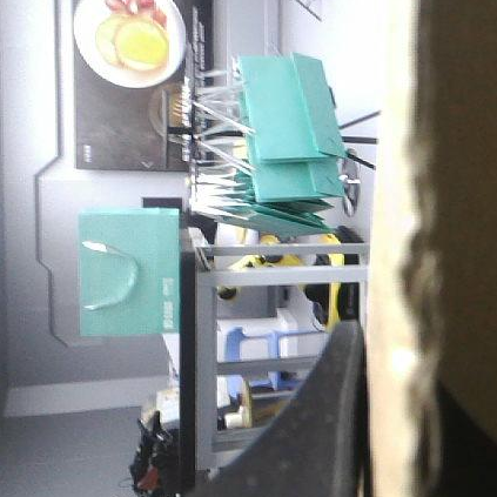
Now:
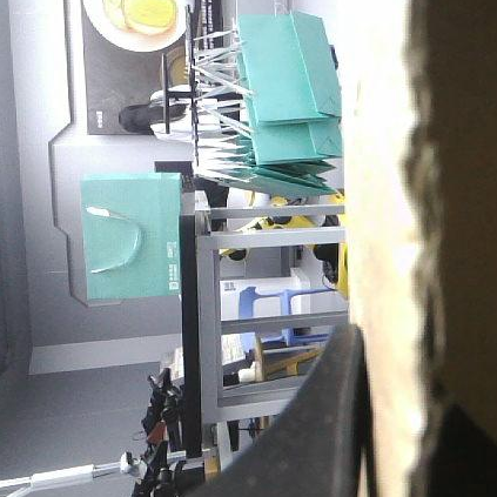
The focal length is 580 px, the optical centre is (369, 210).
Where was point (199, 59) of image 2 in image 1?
[200, 96]
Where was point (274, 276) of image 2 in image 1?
[260, 317]
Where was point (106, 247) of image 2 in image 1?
[101, 284]
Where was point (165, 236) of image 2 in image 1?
[161, 273]
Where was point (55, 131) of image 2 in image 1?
[42, 164]
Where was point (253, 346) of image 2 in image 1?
[240, 390]
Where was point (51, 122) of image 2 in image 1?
[38, 156]
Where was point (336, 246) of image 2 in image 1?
[327, 286]
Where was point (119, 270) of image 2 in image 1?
[113, 307]
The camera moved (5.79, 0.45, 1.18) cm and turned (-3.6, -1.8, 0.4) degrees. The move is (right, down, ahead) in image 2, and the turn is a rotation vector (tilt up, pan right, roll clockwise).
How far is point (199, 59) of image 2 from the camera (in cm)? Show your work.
Match in image 1: (200, 96)
Lens distortion: small
With the camera's turn undone = (200, 96) rotated by (3.6, 1.8, -0.4) degrees = (216, 60)
Disparity in x = 216 - 199 = 17 px
Pixels from centre = 216 - 369 = -153 px
Depth = (focal length × move right - pixels from centre × move ahead) / disparity = (580 × 5.79 - (-153) × 1.18) / 17 = (3358.2 - (-180.54)) / 17 = 3538.74 / 17 = 208.2 cm
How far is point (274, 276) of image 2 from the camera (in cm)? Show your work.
Match in image 1: (260, 317)
Lens distortion: small
With the camera's turn undone = (260, 317) rotated by (3.6, 1.8, -0.4) degrees = (280, 280)
Disparity in x = 280 - 274 = 6 px, too small to triangulate
Estimated depth ≈ 569.4 cm
